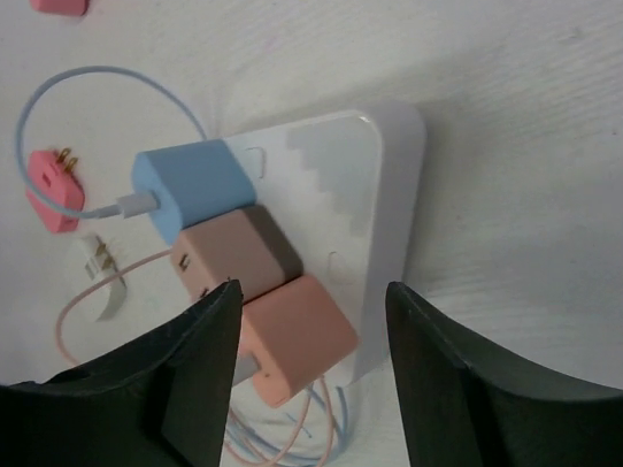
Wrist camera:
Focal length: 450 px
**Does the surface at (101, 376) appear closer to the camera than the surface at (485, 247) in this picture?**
Yes

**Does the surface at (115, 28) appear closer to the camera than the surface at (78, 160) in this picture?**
Yes

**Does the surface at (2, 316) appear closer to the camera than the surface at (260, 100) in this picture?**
No

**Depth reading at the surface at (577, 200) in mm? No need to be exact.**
Somewhere near 172 mm.

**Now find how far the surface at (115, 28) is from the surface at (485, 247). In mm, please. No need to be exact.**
~290 mm

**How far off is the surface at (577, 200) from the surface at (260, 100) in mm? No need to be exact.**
~167 mm

